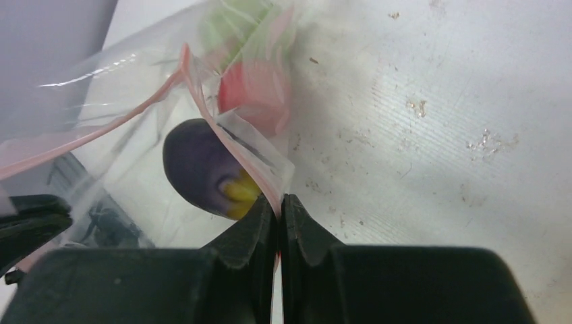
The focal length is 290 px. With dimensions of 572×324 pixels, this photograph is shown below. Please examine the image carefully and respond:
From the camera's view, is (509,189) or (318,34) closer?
(509,189)

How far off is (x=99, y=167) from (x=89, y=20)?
0.832ft

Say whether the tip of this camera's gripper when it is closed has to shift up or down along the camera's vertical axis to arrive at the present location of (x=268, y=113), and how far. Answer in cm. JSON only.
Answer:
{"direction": "up", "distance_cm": 6.4}

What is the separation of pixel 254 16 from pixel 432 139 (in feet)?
0.786

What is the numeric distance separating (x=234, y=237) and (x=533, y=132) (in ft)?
0.897

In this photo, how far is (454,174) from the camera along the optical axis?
26.6 cm

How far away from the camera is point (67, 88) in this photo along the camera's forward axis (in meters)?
0.529

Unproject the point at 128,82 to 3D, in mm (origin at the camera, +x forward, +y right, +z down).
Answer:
(483, -258, -131)

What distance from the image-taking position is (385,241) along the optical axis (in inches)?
11.59

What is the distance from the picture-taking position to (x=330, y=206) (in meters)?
0.321

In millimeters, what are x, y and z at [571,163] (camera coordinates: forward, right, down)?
(229, 227, 1)

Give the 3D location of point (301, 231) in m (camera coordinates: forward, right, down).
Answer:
(0.091, 0.006, 0.022)

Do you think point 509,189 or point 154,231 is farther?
point 154,231

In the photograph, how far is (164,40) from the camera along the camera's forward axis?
449 mm

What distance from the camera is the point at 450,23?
268mm

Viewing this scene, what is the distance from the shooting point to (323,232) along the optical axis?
0.091 meters

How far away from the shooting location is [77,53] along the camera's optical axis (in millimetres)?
511

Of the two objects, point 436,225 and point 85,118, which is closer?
point 436,225

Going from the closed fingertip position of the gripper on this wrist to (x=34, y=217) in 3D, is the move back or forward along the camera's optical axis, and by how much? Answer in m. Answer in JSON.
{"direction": "back", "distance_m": 0.033}

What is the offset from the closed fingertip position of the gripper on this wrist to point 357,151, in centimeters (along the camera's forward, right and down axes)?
(15.9, 8.1, -2.9)

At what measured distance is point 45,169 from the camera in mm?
576

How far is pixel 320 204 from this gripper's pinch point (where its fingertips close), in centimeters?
18.5

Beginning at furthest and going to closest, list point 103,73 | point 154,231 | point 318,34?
1. point 103,73
2. point 154,231
3. point 318,34

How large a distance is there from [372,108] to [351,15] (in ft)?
0.341

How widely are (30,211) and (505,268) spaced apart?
152 millimetres

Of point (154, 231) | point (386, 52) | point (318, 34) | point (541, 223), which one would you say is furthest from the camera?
point (154, 231)

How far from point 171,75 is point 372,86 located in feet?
0.982
